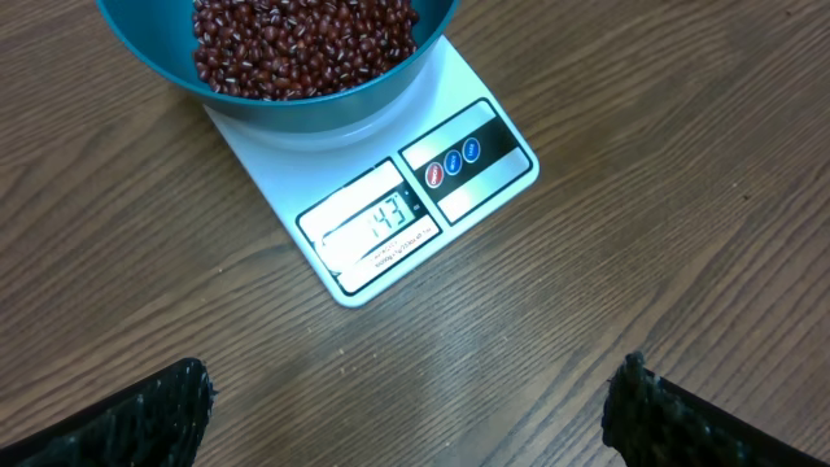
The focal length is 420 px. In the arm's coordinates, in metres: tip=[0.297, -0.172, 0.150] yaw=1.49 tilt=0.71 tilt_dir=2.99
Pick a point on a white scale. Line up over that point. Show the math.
White scale: pixel (381, 186)
Going straight down, the gripper lands at: (396, 359)
Error right in the picture ≈ -0.011 m
Error up in the picture ≈ 0.099 m
Picture right, in the arm's axes = (cos(yaw), sin(yaw)) = (cos(1.49), sin(1.49)) = (0.081, 0.997)
Picture up, in the arm's axes = (-sin(yaw), cos(yaw)) = (-0.997, 0.081)
Move = error right · picture right + error up · picture up = -0.011 · (0.081, 0.997) + 0.099 · (-0.997, 0.081) = (-0.100, -0.003) m
New position = tip + move = (0.297, -0.172) + (-0.100, -0.003) = (0.197, -0.175) m
Length of the move = √((-0.100)² + (-0.003)²) = 0.100 m
Lined up already (within 0.02 m)? 0.100 ≥ 0.02, so no
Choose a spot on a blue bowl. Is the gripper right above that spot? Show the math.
Blue bowl: pixel (151, 23)
Going straight down, the gripper lands at: (396, 359)
Error right in the picture ≈ -0.125 m
Error up in the picture ≈ 0.158 m
Picture right, in the arm's axes = (cos(yaw), sin(yaw)) = (cos(1.49), sin(1.49)) = (0.081, 0.997)
Picture up, in the arm's axes = (-sin(yaw), cos(yaw)) = (-0.997, 0.081)
Move = error right · picture right + error up · picture up = -0.125 · (0.081, 0.997) + 0.158 · (-0.997, 0.081) = (-0.168, -0.112) m
New position = tip + move = (0.297, -0.172) + (-0.168, -0.112) = (0.129, -0.284) m
Length of the move = √((-0.168)² + (-0.112)²) = 0.202 m
Lined up (within 0.02 m)? 0.202 ≥ 0.02, so no
